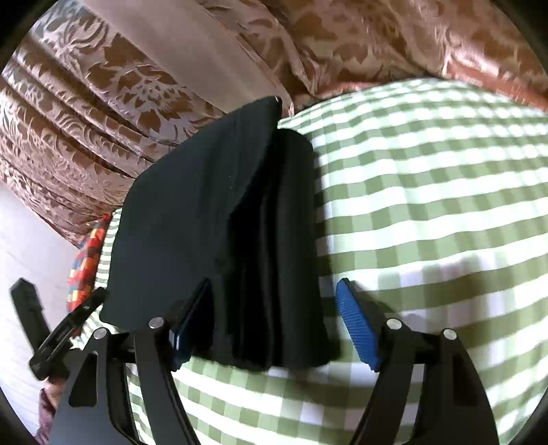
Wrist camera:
From the viewpoint of this photo, point [221, 77] is 8.5 inches away.
Point [221, 100] lies at roughly 10.0 inches from the camera.
Point [177, 124] has a depth from the camera of 11.5 inches.
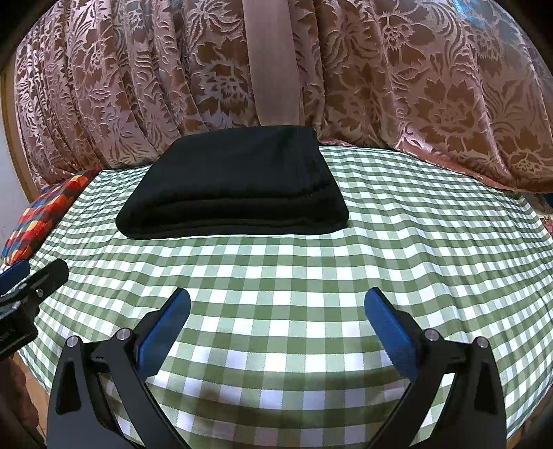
From the viewpoint of this photo, point [209, 368] is 5.1 inches away.
Point [196, 96] lies at roughly 14.4 inches from the camera.
Point [438, 271] has a depth from the camera of 7.0 inches.
